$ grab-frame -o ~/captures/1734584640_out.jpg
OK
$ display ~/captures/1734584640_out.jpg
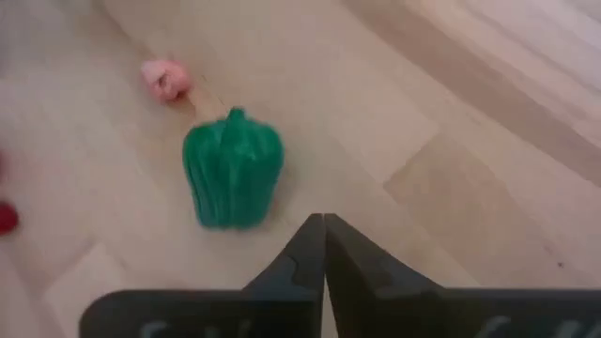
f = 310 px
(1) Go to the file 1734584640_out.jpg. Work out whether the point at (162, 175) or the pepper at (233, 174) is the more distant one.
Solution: It's the point at (162, 175).
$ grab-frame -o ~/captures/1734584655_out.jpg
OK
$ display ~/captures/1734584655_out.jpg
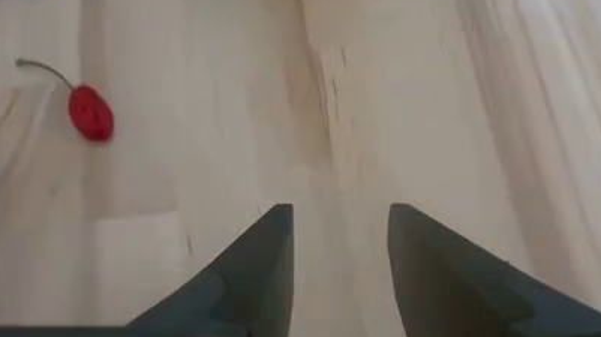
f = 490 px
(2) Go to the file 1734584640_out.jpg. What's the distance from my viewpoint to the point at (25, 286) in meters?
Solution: Roughly 0.176m.
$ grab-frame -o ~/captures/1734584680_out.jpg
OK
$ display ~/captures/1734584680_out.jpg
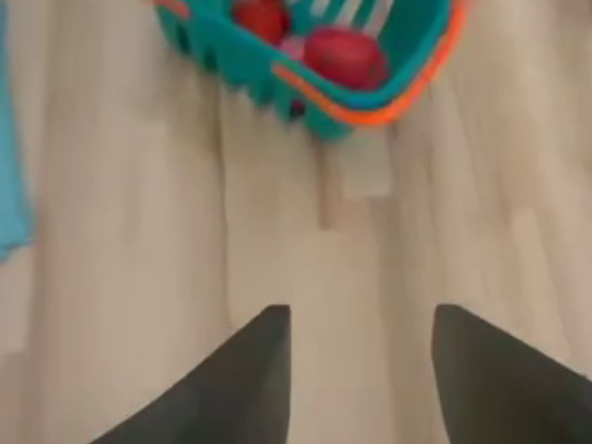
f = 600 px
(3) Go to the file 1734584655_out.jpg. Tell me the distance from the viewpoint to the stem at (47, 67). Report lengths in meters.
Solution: Close to 0.273m.
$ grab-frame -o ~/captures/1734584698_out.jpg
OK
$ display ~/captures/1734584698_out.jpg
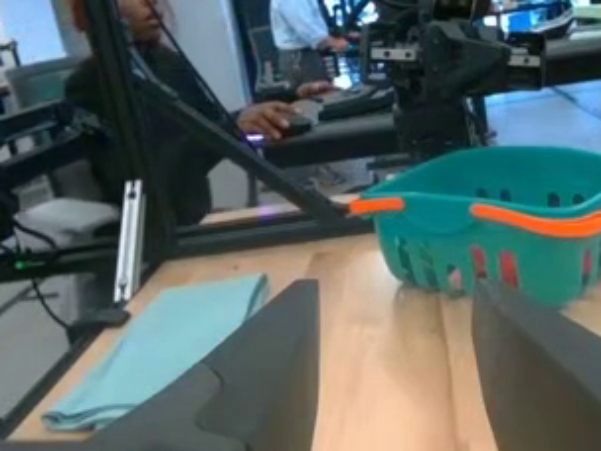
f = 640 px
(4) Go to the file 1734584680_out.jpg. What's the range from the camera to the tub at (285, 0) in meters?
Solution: The camera is 0.504m from the tub at (285, 0).
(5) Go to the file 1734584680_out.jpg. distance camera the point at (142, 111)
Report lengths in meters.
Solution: The point at (142, 111) sits about 0.471m away.
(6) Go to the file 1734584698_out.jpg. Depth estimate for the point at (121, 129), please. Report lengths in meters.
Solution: Roughly 0.768m.
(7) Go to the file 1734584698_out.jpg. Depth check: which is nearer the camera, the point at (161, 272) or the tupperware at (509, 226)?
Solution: The tupperware at (509, 226) is nearer.
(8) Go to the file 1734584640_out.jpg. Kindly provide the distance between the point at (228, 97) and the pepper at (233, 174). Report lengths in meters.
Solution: Roughly 0.066m.
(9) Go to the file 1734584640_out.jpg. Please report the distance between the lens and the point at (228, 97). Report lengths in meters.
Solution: That's 0.185m.
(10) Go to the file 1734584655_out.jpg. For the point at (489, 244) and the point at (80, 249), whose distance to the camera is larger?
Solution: Probably the point at (489, 244).
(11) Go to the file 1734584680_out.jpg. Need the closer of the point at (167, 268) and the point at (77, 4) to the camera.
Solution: The point at (167, 268).
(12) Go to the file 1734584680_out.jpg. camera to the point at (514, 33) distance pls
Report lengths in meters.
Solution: I'd estimate 0.536m.
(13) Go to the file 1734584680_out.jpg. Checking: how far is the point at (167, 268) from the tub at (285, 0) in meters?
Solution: That's roughly 0.248m.
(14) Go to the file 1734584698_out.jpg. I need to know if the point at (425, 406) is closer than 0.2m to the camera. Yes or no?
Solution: no
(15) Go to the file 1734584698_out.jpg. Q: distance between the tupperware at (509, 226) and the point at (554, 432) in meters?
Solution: Best guess: 0.426m.
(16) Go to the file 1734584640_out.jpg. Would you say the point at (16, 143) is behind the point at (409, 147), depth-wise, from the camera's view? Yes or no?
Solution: yes
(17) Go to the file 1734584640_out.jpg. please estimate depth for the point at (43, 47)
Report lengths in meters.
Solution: 0.213m, roughly.
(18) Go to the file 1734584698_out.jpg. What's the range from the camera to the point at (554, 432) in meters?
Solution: Around 0.075m.
